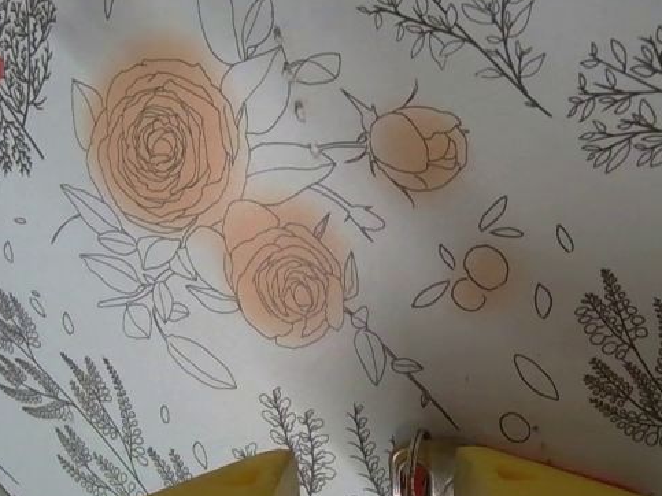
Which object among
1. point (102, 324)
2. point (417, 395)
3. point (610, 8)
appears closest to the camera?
point (610, 8)

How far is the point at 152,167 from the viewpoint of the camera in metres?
0.124

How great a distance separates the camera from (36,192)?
0.451 feet

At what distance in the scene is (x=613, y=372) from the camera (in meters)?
0.093

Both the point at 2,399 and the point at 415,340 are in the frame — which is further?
the point at 2,399

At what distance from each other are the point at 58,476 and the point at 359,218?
114 mm

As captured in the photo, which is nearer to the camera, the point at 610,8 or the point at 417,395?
the point at 610,8

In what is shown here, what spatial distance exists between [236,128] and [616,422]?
0.095 m

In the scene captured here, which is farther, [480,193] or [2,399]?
[2,399]

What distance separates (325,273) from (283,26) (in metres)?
0.050

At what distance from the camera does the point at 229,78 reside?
114 millimetres

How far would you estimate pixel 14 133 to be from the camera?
137mm

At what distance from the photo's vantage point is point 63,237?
136 mm

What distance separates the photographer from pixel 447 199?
0.330 feet

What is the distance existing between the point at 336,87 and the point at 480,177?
3.3 cm

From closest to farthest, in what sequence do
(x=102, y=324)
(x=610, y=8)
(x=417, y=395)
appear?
(x=610, y=8) → (x=417, y=395) → (x=102, y=324)

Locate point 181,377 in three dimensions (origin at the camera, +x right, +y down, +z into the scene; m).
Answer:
(-0.035, 0.031, 0.129)

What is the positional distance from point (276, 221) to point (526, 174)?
51 millimetres

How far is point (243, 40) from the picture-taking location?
11.2cm

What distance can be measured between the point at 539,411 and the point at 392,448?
3.2 cm

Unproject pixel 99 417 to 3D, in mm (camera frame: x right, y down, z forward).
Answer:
(-60, 44, 141)

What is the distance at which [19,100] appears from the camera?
0.444ft

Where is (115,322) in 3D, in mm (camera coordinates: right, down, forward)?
(-52, 18, 134)
